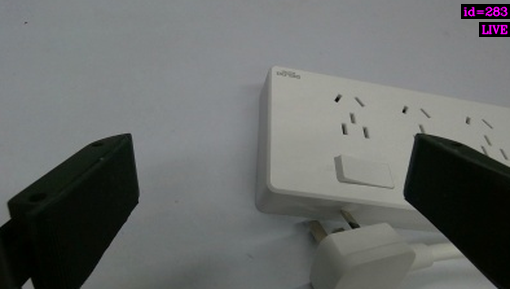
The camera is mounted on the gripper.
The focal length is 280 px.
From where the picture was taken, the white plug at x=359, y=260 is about 10.7cm away.
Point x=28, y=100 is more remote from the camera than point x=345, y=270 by 5.7cm.
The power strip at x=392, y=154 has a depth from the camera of 15.3cm.
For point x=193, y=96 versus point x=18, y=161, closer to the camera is point x=18, y=161.
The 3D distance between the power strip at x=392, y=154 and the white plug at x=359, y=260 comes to 7.0cm.
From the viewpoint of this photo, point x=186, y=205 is 14.5cm away.
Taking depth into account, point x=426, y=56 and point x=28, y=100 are 31.1cm apart.
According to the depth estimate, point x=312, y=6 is 27.3cm from the camera.
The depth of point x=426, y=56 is 25.7cm.
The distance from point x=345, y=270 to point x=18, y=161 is 16.4cm.
